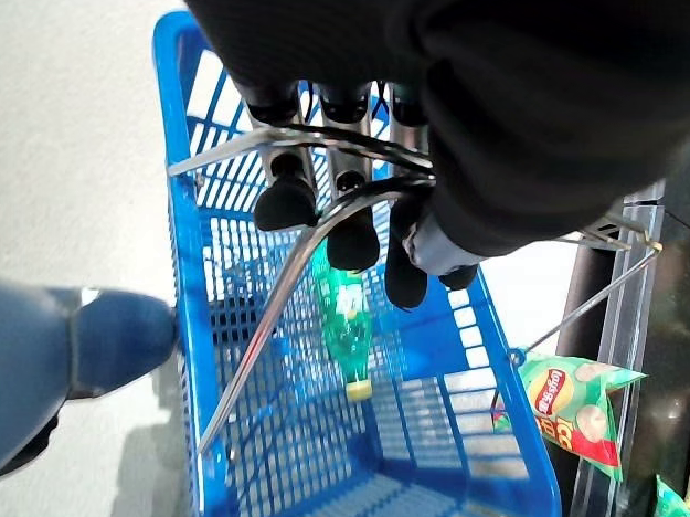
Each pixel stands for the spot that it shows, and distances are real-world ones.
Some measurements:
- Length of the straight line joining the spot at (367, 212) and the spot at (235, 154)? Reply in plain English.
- My estimate is 2.0 inches.
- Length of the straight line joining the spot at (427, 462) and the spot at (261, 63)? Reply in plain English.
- My estimate is 15.4 inches.
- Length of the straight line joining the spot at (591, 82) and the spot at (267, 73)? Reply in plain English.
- My estimate is 2.5 inches.
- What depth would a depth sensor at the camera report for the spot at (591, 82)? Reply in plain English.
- 1.7 inches.
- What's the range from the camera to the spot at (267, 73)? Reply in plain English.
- Somewhere near 3.1 inches.
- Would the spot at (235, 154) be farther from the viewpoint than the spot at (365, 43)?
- yes
